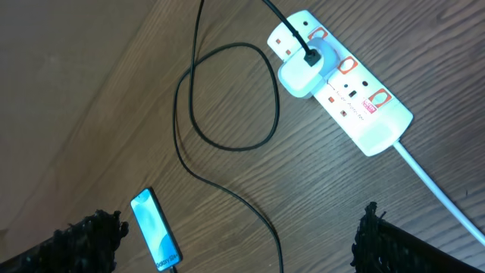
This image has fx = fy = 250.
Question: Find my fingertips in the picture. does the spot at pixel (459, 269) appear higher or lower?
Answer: Lower.

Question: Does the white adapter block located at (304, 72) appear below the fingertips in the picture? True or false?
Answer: False.

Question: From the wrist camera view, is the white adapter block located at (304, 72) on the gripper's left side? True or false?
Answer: False.

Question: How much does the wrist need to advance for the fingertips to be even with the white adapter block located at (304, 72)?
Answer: Approximately 218 mm.

